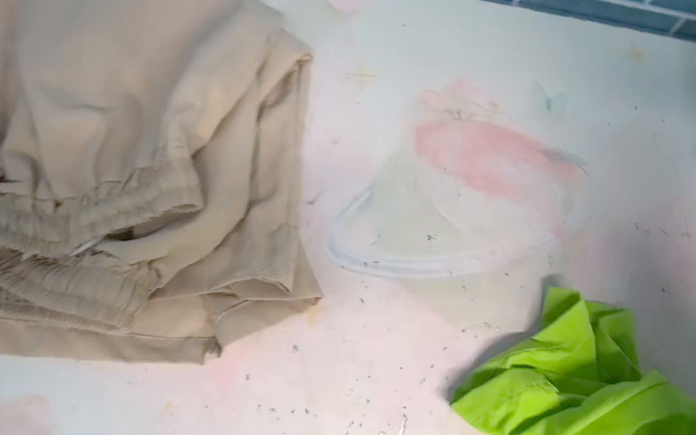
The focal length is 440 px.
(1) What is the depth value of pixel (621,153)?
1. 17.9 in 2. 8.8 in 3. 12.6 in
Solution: 1.
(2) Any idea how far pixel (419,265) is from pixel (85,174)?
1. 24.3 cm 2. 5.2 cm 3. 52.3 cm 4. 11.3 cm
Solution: 1.
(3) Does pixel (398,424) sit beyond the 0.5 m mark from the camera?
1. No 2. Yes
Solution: 1.
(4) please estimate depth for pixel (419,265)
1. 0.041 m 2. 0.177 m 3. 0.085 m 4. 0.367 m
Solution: 4.
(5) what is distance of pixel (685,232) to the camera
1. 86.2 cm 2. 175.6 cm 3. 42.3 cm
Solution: 3.
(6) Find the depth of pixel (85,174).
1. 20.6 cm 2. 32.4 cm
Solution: 2.
